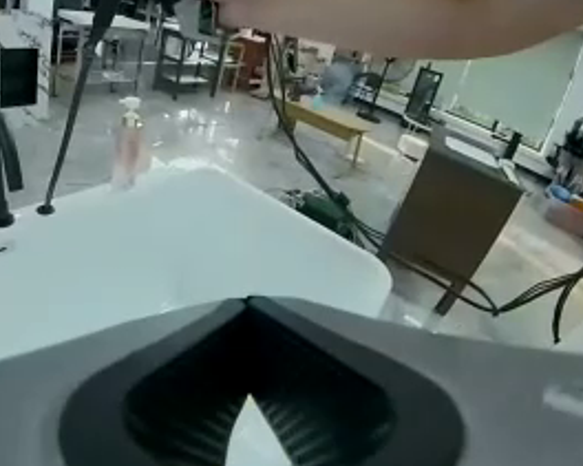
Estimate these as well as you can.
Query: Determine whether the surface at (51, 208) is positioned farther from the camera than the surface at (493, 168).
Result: No
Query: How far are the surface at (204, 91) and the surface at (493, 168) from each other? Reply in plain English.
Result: approx 3.44 m
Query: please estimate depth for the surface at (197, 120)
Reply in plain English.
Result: 3.07 m from the camera.
